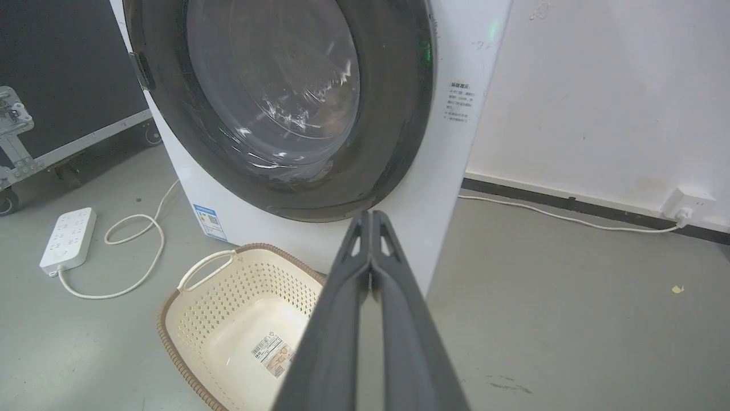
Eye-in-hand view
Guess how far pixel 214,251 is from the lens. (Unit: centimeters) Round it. 77 centimeters.
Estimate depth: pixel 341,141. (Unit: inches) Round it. 17 inches.
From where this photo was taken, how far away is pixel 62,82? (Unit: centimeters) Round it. 84 centimeters.
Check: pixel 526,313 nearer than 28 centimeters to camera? No.
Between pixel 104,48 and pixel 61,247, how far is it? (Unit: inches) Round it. 28 inches.
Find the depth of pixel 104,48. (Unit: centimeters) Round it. 93 centimeters.
